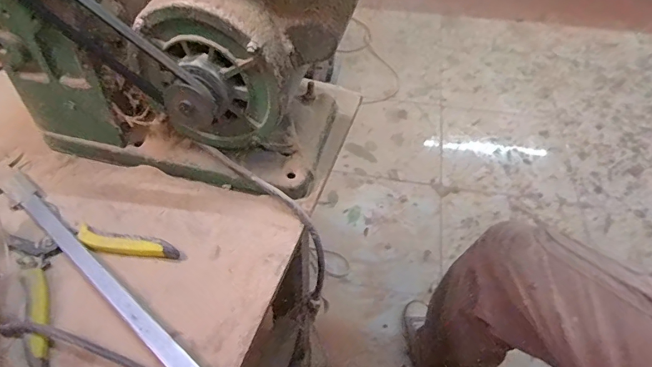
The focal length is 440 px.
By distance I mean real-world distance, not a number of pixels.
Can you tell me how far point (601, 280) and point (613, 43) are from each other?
1720mm

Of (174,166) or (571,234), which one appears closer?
(174,166)

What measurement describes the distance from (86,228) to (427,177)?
3.841ft

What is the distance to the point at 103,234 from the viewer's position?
1.285 ft

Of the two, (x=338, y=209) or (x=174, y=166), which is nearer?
(x=174, y=166)

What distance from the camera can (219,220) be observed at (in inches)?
16.33

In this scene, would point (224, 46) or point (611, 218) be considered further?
point (611, 218)

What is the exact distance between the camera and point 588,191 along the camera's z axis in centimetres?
140.2

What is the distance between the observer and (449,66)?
70.78 inches

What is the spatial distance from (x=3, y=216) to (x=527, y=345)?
697 millimetres

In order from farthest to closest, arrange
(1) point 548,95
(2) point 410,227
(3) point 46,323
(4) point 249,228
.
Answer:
1. (1) point 548,95
2. (2) point 410,227
3. (4) point 249,228
4. (3) point 46,323

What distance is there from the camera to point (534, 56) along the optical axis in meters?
1.85

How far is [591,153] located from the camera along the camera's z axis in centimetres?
151.8

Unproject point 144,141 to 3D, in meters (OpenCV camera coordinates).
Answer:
(-0.191, -0.044, 0.445)

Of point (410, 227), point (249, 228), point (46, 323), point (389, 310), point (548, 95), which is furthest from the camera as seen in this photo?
point (548, 95)

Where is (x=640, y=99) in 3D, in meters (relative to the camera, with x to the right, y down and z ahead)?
(1.104, -0.290, 1.705)

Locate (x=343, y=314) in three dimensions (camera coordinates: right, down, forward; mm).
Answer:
(41, 334, 1106)

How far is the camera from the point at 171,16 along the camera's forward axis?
32.8cm

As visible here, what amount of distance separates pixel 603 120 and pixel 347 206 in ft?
3.17

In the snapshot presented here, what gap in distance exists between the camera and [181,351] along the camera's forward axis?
0.31m

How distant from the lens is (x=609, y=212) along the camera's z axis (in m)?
1.35

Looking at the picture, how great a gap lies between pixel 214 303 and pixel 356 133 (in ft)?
4.01

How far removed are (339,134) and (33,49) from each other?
31.5 centimetres
